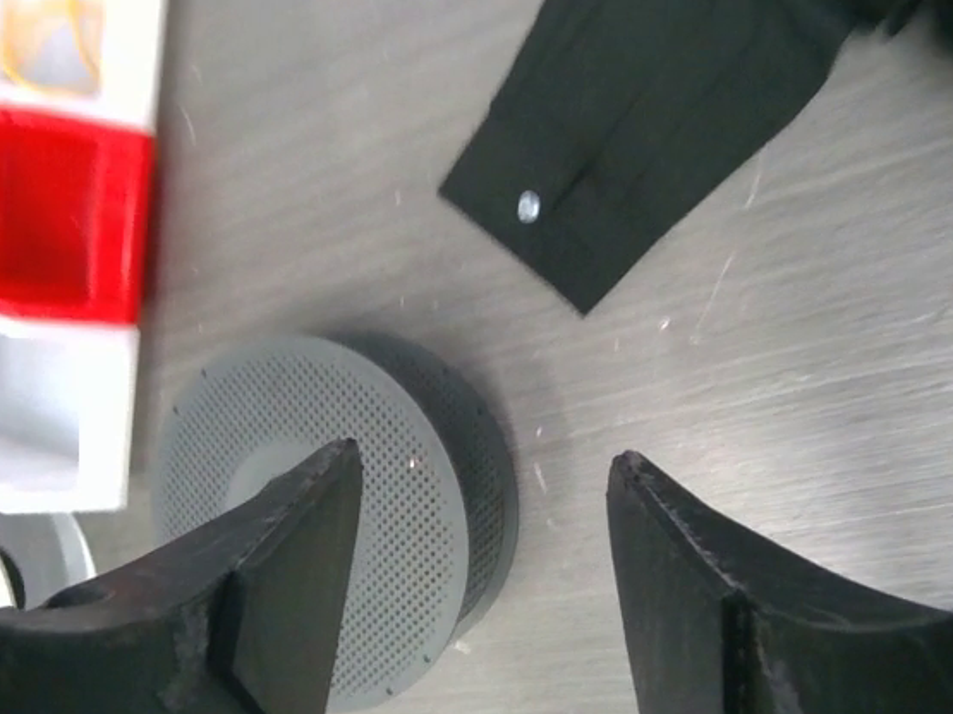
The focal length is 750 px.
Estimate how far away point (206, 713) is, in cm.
7.3
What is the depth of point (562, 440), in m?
0.395
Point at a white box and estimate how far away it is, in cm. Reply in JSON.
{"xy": [6, 429], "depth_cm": 56.0}
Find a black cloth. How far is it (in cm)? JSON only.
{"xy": [679, 52], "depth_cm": 35.0}
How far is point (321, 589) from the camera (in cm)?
12.0
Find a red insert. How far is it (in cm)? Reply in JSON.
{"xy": [11, 186], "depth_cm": 53.5}
